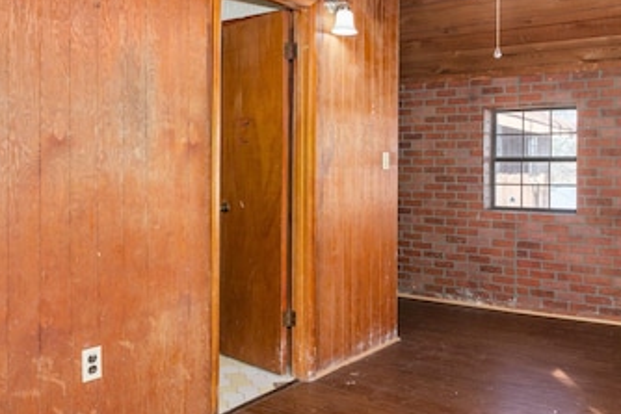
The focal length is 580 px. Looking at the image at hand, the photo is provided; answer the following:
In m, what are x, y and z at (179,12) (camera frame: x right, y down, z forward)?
(-0.56, -0.86, 2.59)

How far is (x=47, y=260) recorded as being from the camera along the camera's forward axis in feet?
7.40

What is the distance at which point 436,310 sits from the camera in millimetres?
4983

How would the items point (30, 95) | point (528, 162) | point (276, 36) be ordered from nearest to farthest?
point (30, 95) < point (276, 36) < point (528, 162)

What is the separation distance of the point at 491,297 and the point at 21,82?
4081mm

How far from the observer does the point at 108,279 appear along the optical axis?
244cm

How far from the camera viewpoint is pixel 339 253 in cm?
361

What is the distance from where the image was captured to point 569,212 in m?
4.59

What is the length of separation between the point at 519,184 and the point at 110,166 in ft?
12.0

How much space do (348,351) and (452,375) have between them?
68cm

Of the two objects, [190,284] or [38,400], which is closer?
[38,400]

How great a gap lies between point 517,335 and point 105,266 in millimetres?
2979

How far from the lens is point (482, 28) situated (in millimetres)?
4326

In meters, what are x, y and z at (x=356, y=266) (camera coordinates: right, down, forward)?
(0.31, 0.37, 3.74)

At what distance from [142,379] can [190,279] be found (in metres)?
0.44

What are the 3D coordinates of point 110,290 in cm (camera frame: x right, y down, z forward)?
(-76, 32, 245)

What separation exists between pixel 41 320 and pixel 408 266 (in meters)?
3.84

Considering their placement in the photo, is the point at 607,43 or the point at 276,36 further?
the point at 607,43

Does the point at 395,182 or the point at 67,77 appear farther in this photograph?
the point at 395,182

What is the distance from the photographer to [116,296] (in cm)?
247

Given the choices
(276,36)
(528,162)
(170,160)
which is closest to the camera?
(170,160)

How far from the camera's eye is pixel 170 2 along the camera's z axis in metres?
2.55

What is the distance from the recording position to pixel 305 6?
3265 mm
